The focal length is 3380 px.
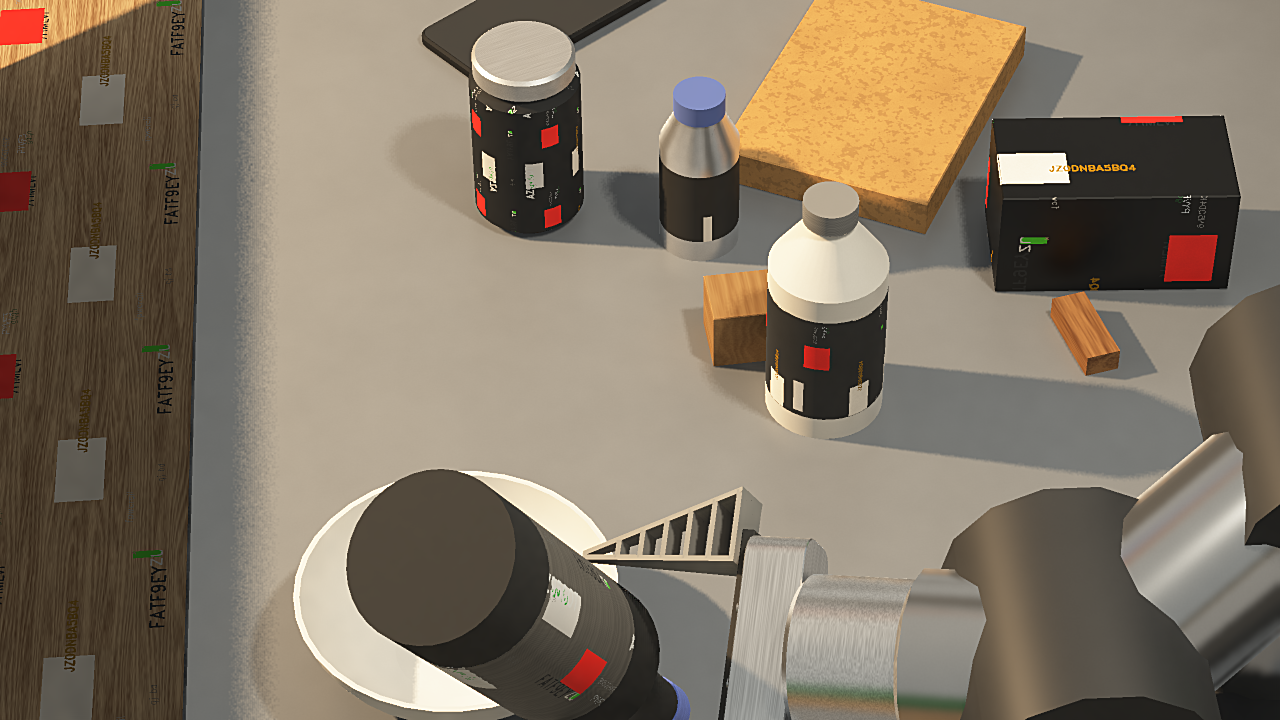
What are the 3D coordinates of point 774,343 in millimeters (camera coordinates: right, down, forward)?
(74, -9, 1849)

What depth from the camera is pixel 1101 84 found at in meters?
2.096

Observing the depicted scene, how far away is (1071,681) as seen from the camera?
1.383m

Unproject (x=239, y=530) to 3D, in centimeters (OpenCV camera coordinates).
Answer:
(-21.7, 9.2, 183.0)

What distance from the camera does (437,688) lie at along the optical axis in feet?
5.714

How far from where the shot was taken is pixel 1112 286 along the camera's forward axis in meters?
1.957

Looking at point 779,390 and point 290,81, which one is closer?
point 779,390

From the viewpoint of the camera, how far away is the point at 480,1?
2150 mm

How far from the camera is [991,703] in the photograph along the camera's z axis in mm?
1405

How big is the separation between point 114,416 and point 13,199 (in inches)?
11.59

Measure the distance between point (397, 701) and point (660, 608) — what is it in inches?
6.90

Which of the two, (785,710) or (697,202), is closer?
(785,710)

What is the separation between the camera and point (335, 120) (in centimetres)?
207.9

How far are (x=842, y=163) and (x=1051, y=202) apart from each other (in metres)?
0.150

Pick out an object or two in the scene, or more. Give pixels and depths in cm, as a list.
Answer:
- block (1085, 333): 191.4 cm

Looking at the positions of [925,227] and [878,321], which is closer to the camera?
[878,321]

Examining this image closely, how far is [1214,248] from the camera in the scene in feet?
6.356

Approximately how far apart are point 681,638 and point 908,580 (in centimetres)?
31.2
